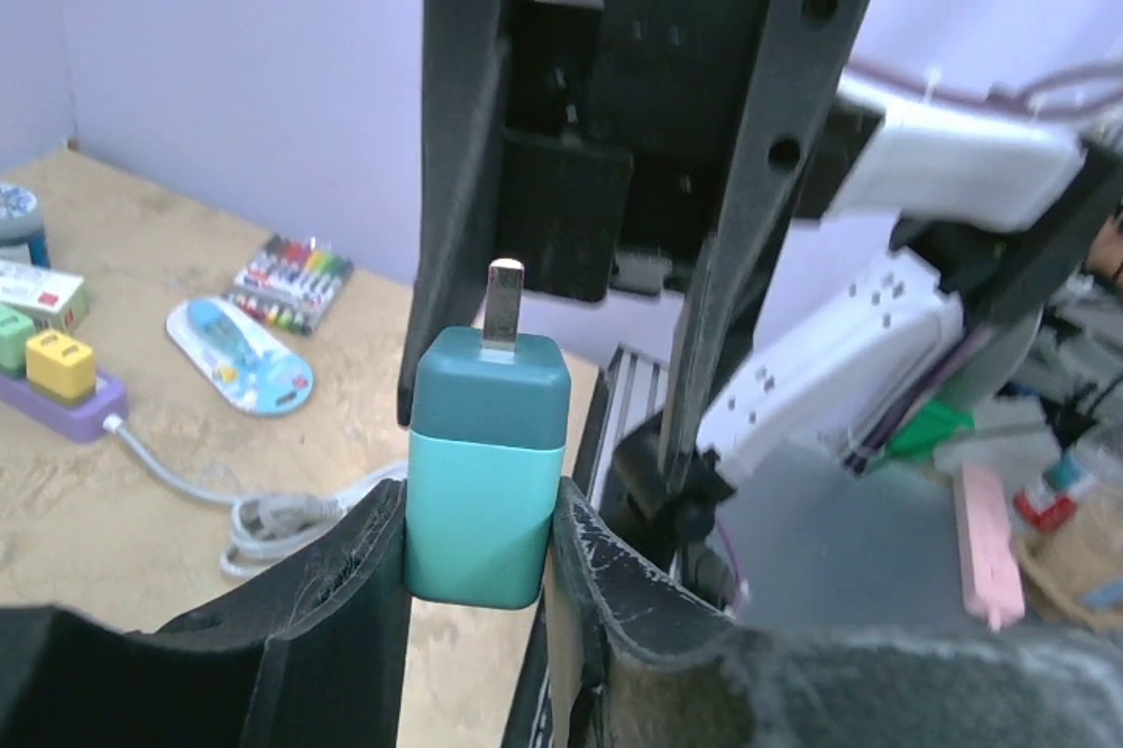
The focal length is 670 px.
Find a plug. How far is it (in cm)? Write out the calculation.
Pixel: (488, 416)
Edges: (471, 606), (504, 260)
Size in the image = √((504 - 471)² + (606 - 260)²) = 348 px
Physical size ≈ 6.1 cm
Depth = focal length × physical size / size in the image = 670 × 6.1 / 348 = 11.7 cm
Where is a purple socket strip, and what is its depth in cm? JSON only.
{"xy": [75, 421], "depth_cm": 50.4}
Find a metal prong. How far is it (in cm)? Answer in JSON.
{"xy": [498, 320], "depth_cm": 12.0}
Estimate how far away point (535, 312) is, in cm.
81.2
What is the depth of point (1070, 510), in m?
0.702
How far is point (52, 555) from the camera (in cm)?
44.8
